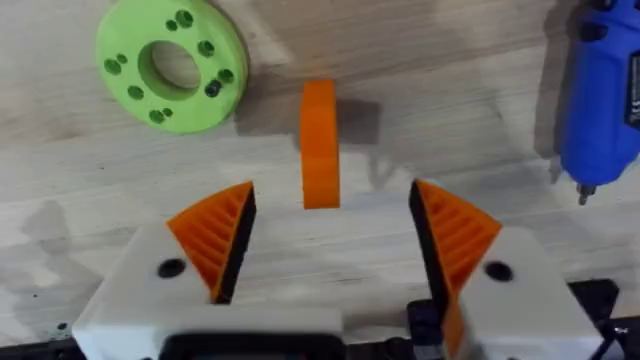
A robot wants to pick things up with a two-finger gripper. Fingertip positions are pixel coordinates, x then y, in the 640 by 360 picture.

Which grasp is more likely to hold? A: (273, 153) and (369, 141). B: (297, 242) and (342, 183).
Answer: A

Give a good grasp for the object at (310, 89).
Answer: [[284, 150], [357, 145]]

